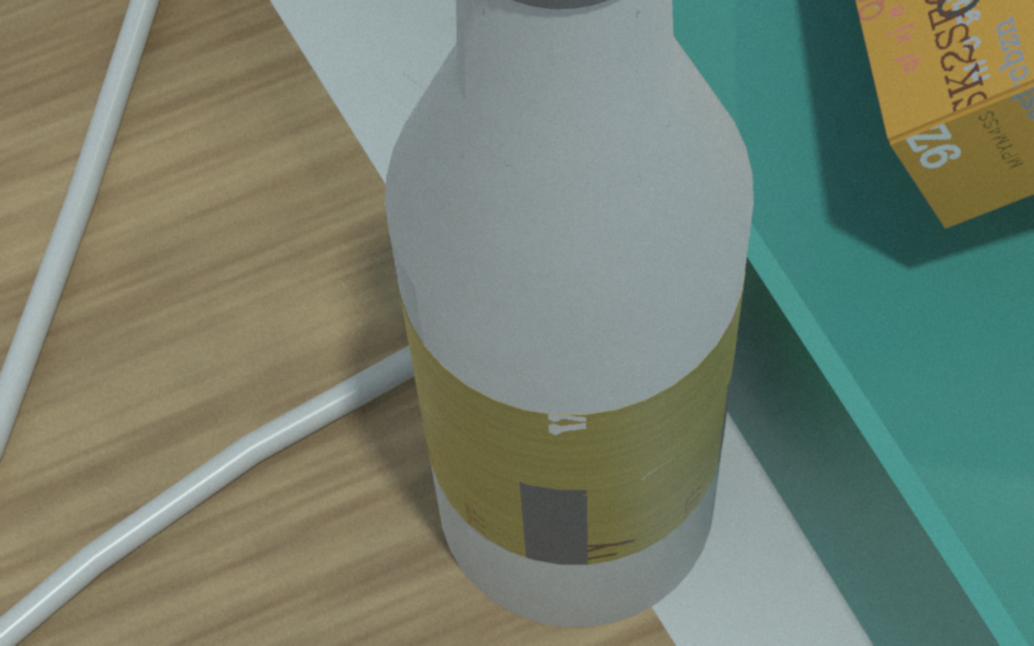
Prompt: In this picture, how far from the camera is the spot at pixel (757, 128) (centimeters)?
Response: 52.9

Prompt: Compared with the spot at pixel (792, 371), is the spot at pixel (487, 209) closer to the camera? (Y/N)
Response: Y

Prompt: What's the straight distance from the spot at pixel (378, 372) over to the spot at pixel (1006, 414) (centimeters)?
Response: 13.8

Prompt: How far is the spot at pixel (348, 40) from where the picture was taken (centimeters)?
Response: 54.6

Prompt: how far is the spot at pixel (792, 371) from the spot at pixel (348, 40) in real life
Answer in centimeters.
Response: 16.1

